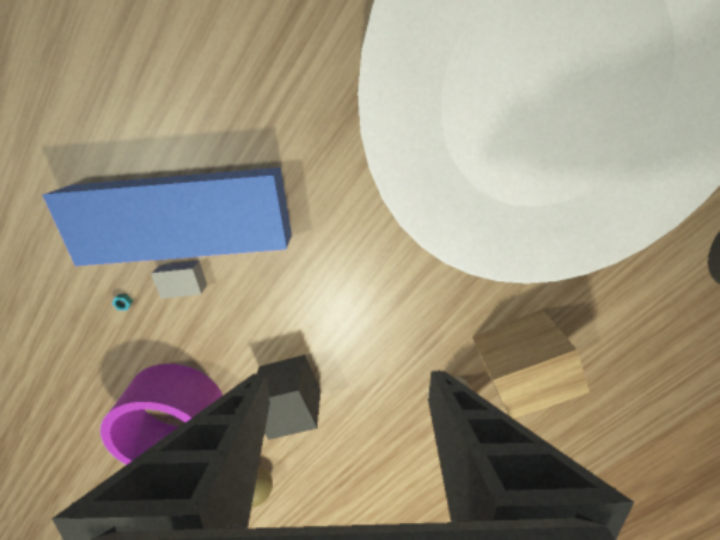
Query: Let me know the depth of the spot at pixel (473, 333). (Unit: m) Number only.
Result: 0.34
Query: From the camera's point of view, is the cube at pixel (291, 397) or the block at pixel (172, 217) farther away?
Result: cube
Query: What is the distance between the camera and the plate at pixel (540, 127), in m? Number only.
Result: 0.26
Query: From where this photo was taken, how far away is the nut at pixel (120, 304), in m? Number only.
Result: 0.32
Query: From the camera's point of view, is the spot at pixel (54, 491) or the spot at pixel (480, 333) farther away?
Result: spot at pixel (54, 491)
